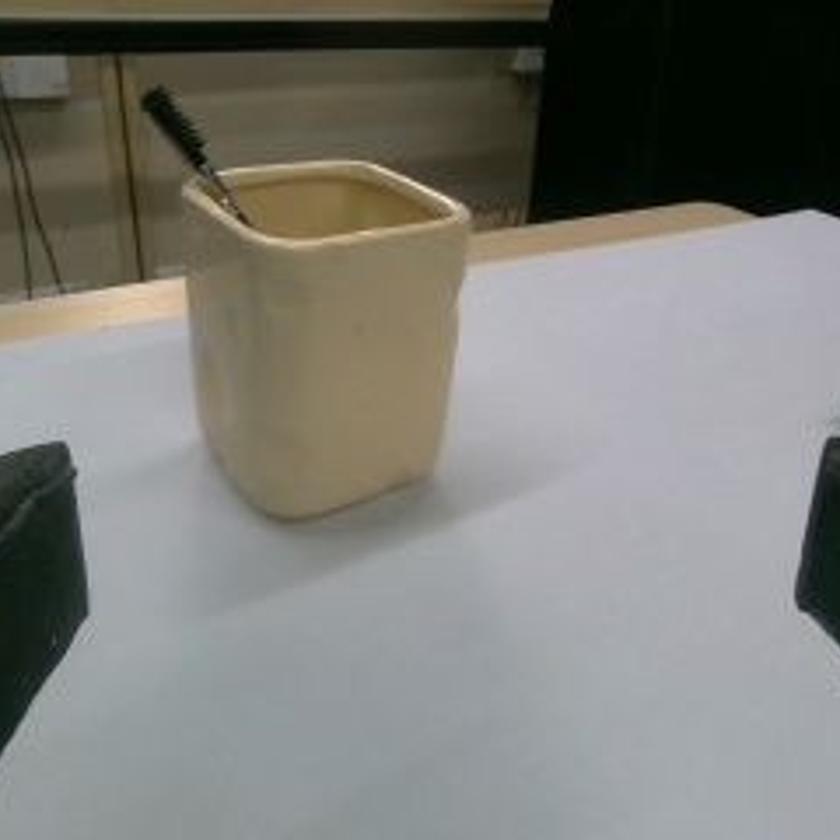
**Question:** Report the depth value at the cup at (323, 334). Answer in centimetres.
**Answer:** 23.4 cm

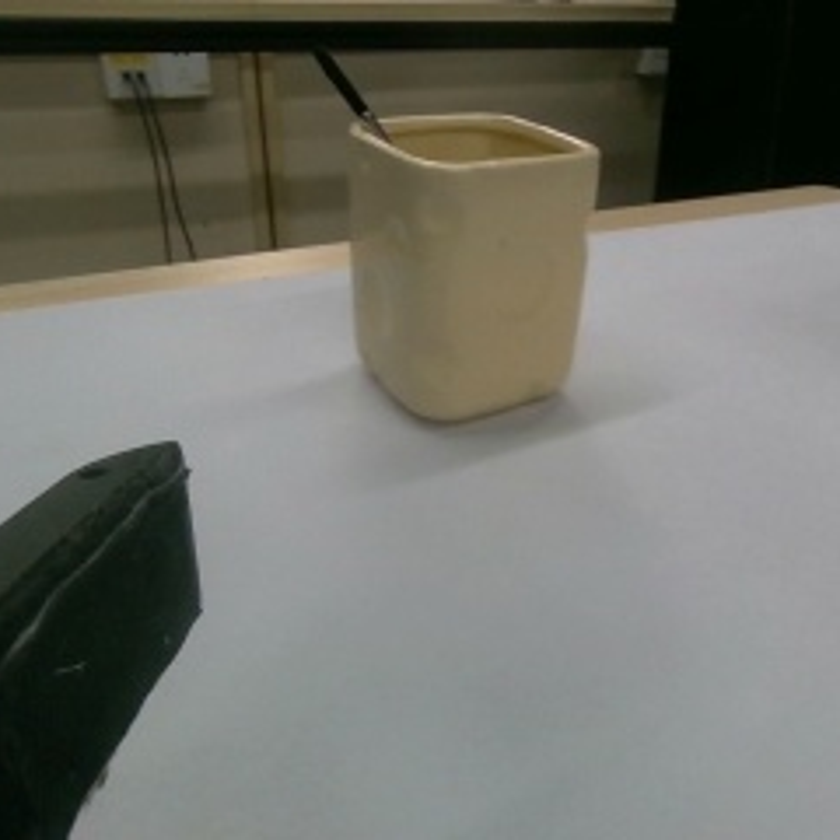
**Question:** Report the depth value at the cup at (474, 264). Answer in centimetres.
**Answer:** 27.8 cm

